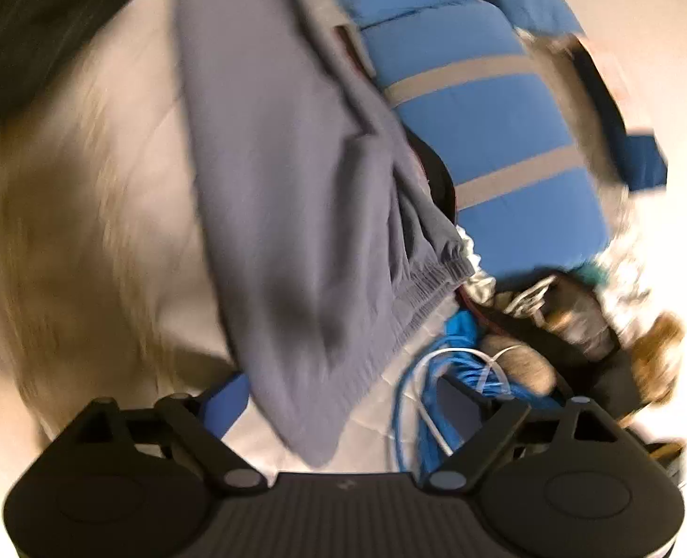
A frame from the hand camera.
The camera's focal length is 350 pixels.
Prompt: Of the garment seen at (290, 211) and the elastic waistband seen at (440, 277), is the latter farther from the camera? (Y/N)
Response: Y

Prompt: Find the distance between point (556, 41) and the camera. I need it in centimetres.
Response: About 54.3 centimetres

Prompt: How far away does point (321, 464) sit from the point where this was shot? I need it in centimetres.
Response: About 18.2 centimetres

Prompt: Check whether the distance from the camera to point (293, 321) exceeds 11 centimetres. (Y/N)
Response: Y

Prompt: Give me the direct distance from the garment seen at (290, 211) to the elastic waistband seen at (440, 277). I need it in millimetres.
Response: About 213 millimetres

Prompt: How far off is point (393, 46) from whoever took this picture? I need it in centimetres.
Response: About 56.8 centimetres

